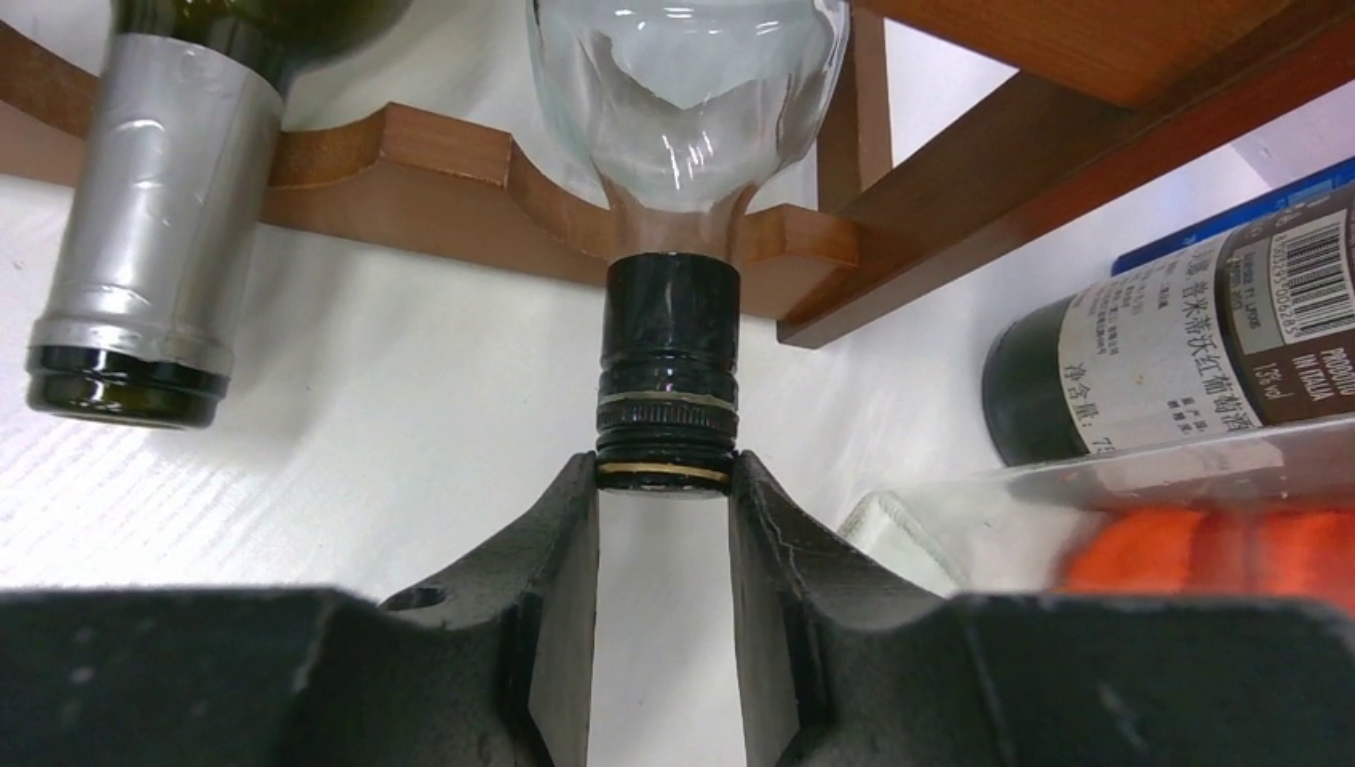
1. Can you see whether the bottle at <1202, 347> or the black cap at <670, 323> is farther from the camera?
bottle
